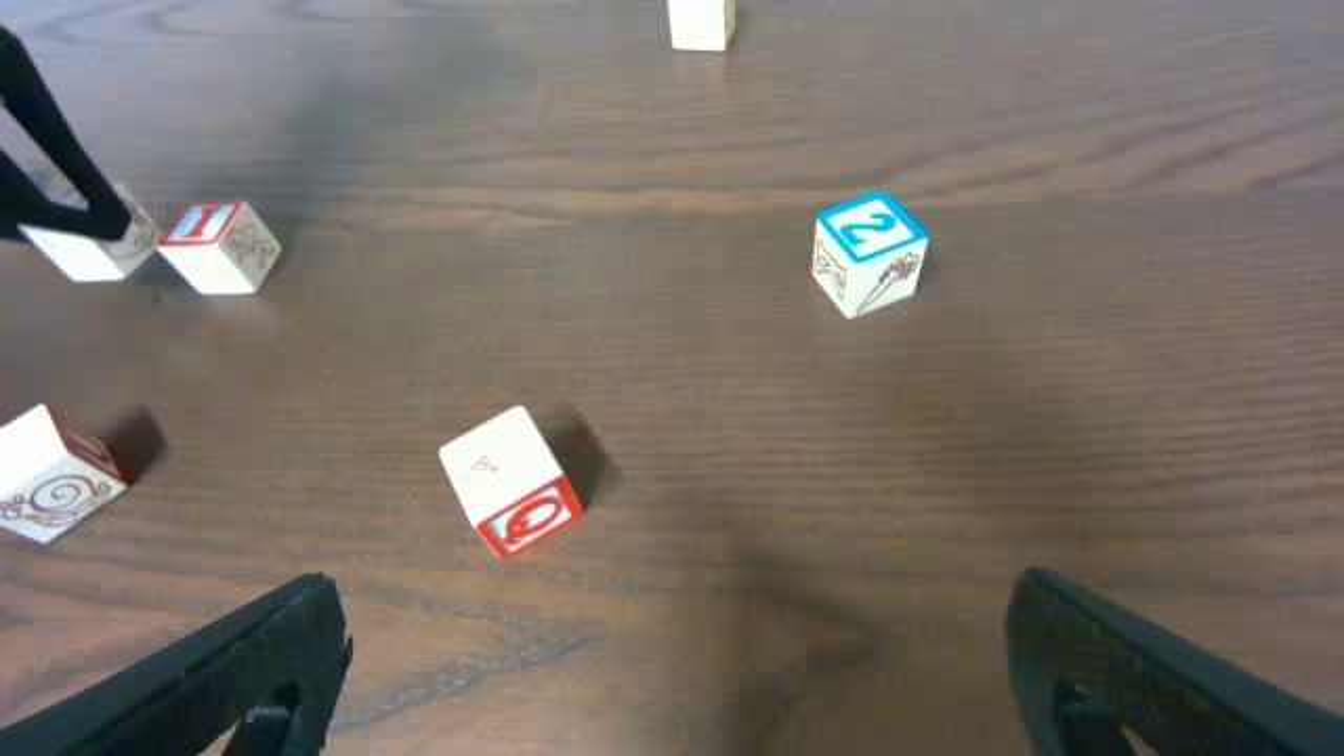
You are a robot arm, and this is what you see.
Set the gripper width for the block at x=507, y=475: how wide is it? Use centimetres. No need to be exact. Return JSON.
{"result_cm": 3}
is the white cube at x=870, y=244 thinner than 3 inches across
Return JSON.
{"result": true}
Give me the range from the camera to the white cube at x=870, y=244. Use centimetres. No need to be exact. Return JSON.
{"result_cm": 24}
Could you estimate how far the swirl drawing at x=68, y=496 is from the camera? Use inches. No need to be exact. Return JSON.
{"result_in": 9}
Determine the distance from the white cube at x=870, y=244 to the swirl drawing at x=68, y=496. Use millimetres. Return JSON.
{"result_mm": 292}
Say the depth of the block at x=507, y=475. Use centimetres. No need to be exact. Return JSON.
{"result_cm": 21}
